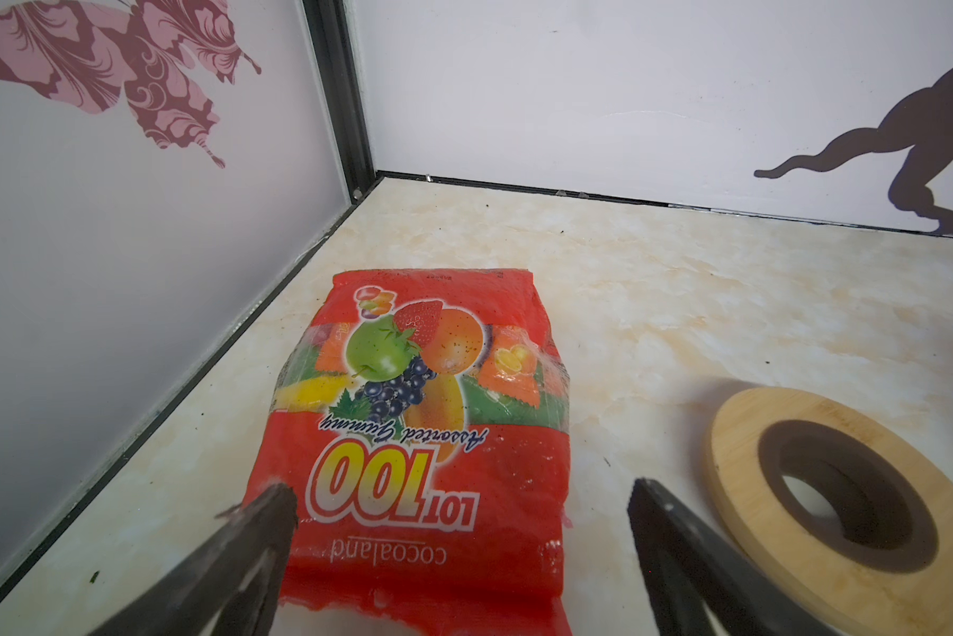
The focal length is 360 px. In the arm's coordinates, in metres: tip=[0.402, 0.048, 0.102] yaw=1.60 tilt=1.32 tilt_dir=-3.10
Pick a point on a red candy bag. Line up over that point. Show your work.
Red candy bag: at (416, 440)
Spot straight below the gripper: (460, 569)
Error right in the image ≈ -0.019 m
Error up in the image ≈ 0.044 m
Image right, in the arm's axes = (cos(yaw), sin(yaw)) = (cos(1.60), sin(1.60)) = (-0.029, 1.000)
Image up, in the arm's axes = (-sin(yaw), cos(yaw)) = (-1.000, -0.029)
Move = error right · image right + error up · image up = -0.019 · (-0.029, 1.000) + 0.044 · (-1.000, -0.029) = (-0.043, -0.020) m
Target = tip + move = (0.402, 0.048) + (-0.043, -0.020) = (0.359, 0.028) m
Length of the move = √((-0.043)² + (-0.020)²) = 0.047 m
Already lined up (within 0.02 m)? 0.047 ≥ 0.02, so no
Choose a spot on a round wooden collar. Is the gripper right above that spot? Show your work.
Round wooden collar: at (878, 577)
Spot straight below the gripper: (460, 569)
Error right in the image ≈ 0.160 m
Error up in the image ≈ -0.001 m
Image right, in the arm's axes = (cos(yaw), sin(yaw)) = (cos(1.60), sin(1.60)) = (-0.029, 1.000)
Image up, in the arm's axes = (-sin(yaw), cos(yaw)) = (-1.000, -0.029)
Move = error right · image right + error up · image up = 0.160 · (-0.029, 1.000) + (-0.001) · (-1.000, -0.029) = (-0.004, 0.160) m
Target = tip + move = (0.402, 0.048) + (-0.004, 0.160) = (0.398, 0.208) m
Length of the move = √((-0.004)² + 0.160²) = 0.160 m
Lined up (within 0.02 m)? 0.160 ≥ 0.02, so no
